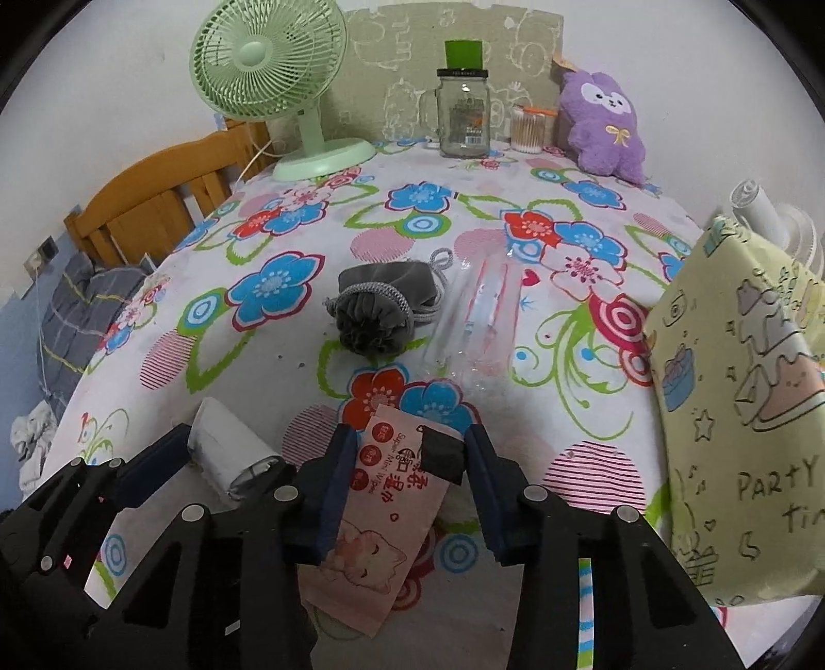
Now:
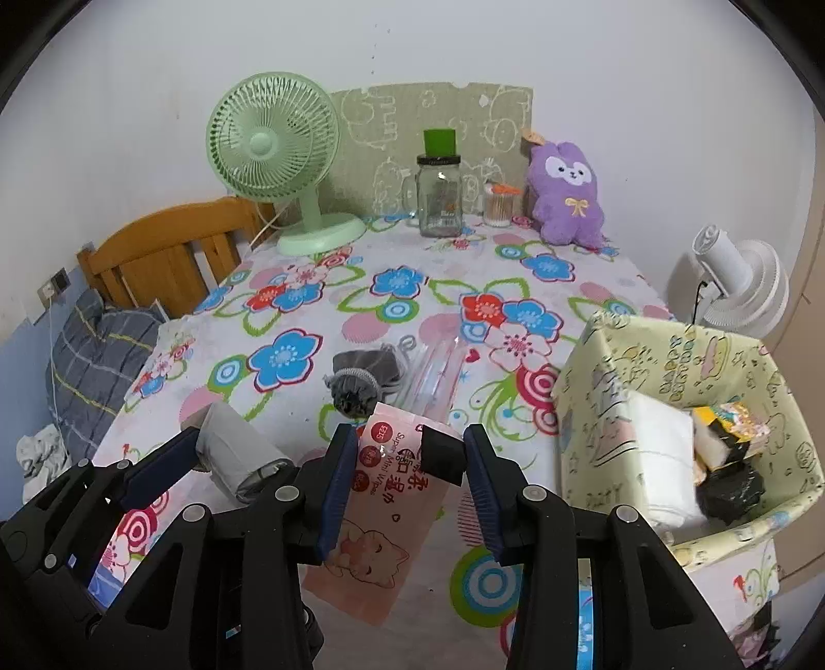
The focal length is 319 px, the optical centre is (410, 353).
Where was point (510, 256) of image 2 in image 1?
[549, 179]
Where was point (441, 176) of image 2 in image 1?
[466, 88]
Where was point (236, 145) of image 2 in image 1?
[224, 61]
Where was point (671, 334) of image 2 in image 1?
[781, 264]
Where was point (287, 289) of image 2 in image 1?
[282, 212]
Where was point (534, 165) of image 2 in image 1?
[569, 90]
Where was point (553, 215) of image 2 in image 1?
[592, 142]
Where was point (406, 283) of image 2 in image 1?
[431, 198]
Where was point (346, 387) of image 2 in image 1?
[359, 311]
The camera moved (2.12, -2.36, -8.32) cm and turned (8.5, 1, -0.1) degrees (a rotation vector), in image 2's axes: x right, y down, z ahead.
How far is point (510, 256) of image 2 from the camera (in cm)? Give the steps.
Same point in image 1: (549, 179)
Lens distortion: too large to triangulate
Depth: about 45.0 cm
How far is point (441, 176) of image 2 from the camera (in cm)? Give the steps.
Same point in image 1: (466, 88)
Lens distortion: too large to triangulate
Depth: about 43.9 cm
